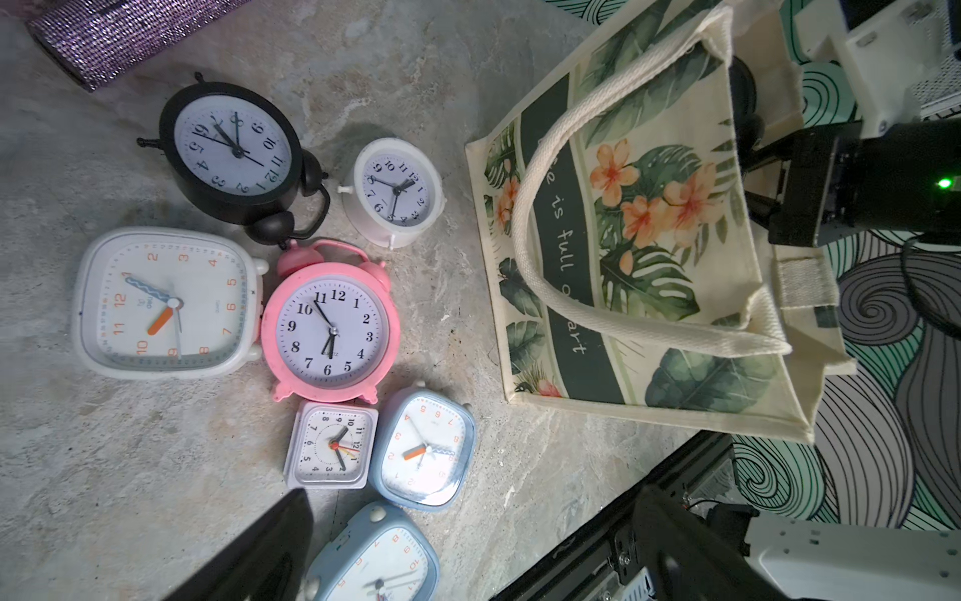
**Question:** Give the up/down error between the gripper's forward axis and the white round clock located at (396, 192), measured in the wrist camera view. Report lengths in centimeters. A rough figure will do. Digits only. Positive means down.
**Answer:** -3

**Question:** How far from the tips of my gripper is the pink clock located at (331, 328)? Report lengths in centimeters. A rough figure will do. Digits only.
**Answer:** 22

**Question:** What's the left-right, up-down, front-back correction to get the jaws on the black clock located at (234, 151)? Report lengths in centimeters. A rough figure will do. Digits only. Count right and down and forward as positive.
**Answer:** -18, -7, +21

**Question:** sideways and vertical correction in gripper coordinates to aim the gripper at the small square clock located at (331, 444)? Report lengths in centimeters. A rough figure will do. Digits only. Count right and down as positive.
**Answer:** -12, +13

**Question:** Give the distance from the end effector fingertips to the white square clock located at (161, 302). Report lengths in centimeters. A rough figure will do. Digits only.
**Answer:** 25

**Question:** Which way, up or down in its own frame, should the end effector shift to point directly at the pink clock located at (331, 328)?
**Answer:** down

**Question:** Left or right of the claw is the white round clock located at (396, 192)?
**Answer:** left

